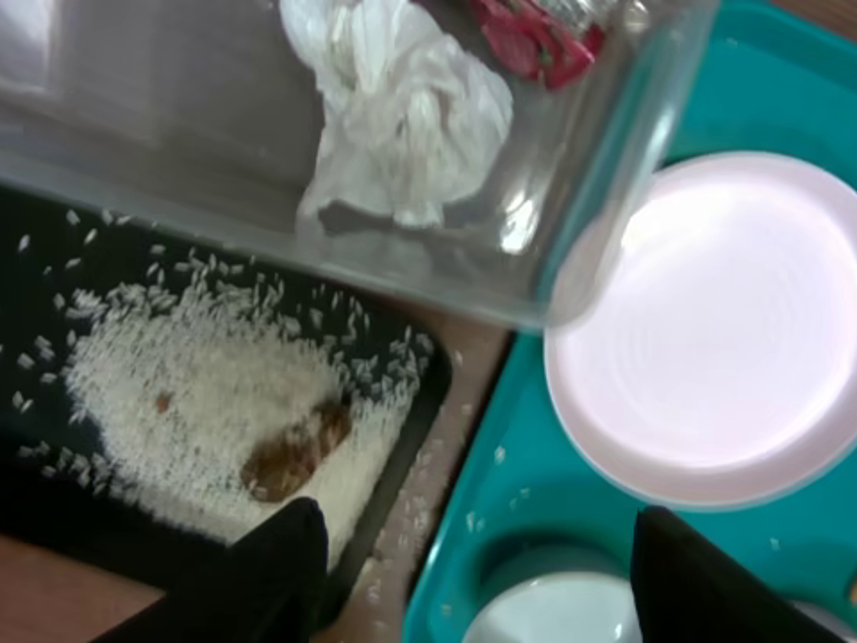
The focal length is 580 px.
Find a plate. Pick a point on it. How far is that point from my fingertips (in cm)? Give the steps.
Where the fingertips would meet: pixel (476, 528), depth ≈ 9.5 cm
Plate: pixel (723, 367), depth ≈ 31.3 cm
Ahead = object depth − fingertip depth = 31.3 − 9.5 = 21.8 cm
Right of the fingertips ≈ 13.2 cm
Down from the fingertips ≈ -1.0 cm
Straight-line distance = √(ahead² + right² + down²) = √(21.8² + 13.2² + (-1.0)²) = 25.5 cm
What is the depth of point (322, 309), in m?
0.301
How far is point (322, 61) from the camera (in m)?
0.236
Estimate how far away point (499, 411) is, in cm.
31.6
